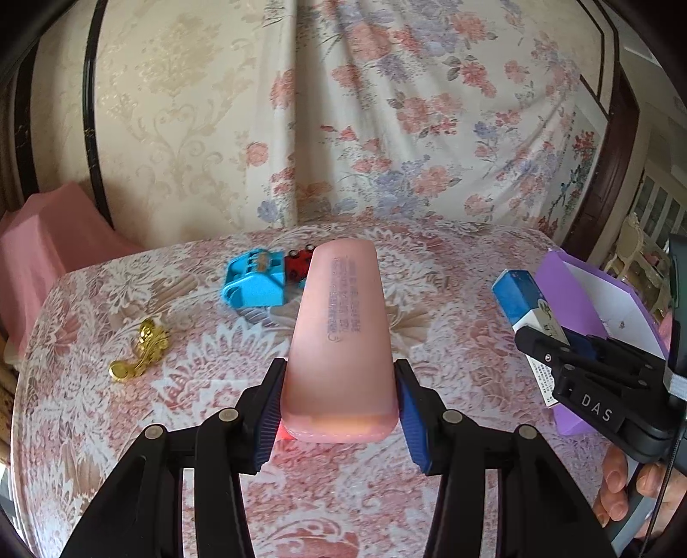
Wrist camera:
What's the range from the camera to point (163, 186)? 0.561 m
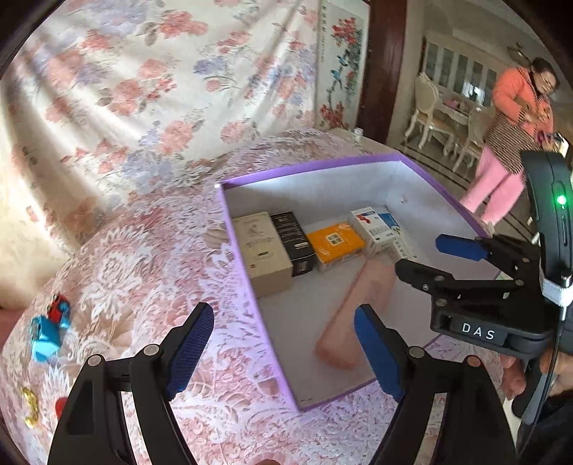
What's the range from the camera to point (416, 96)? 2.033 m
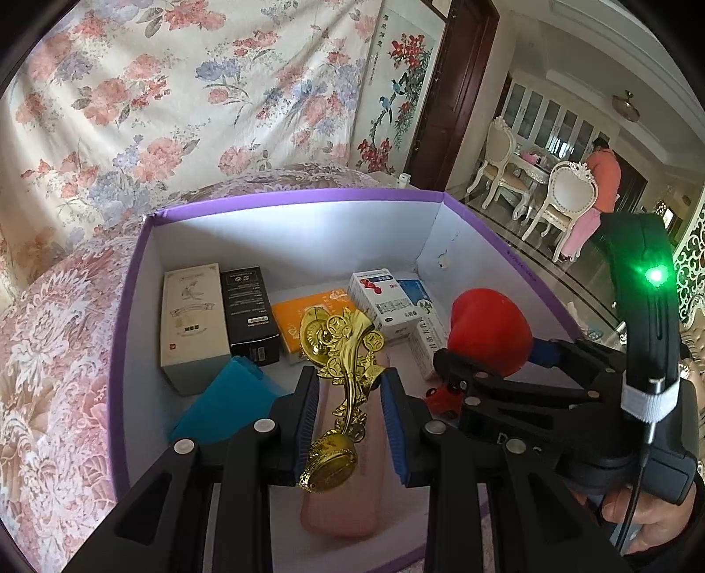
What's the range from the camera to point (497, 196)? 2.750 m
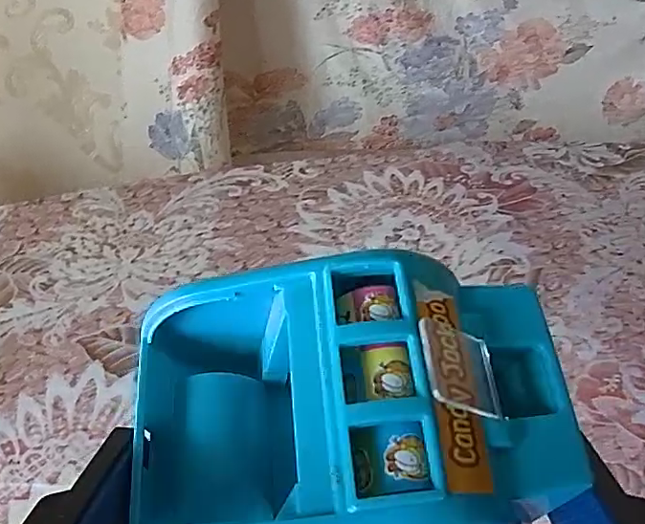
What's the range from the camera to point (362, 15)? 0.658 m
